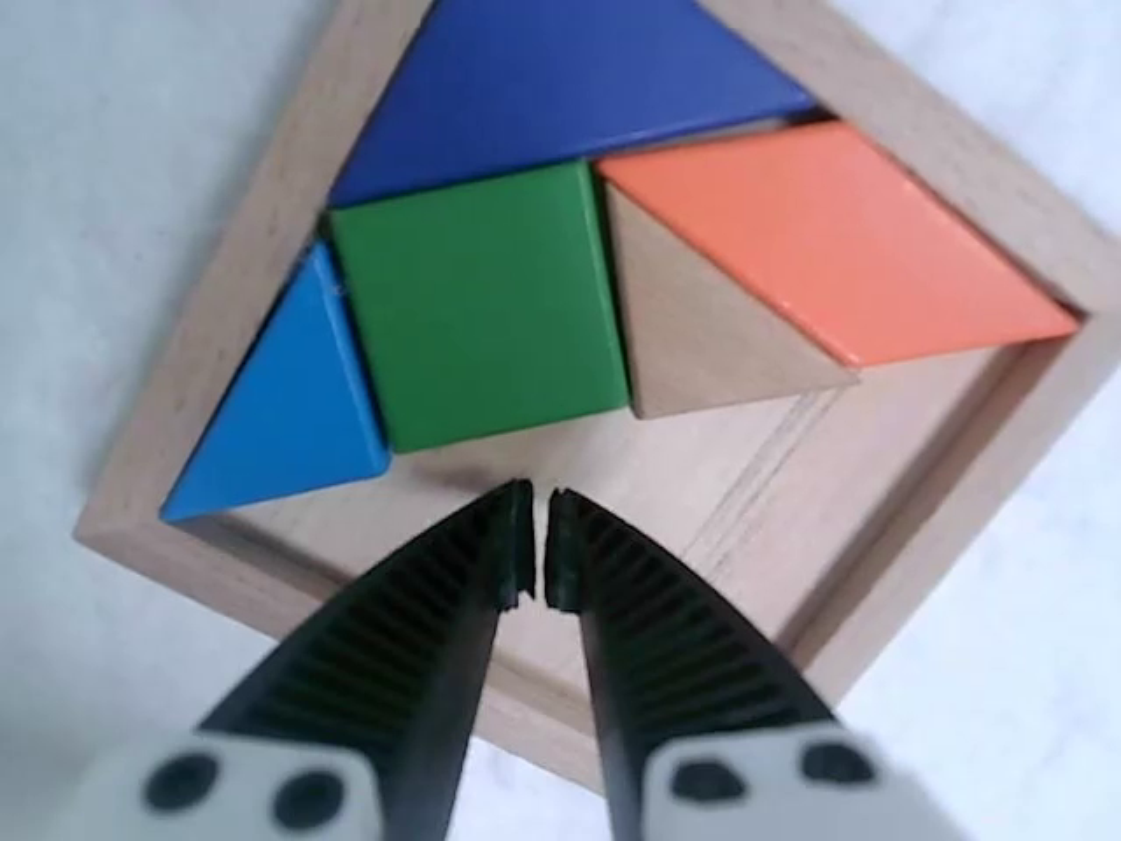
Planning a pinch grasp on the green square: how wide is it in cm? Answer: Around 3.7 cm, I'd say.
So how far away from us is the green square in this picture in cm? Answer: Approximately 11.4 cm.
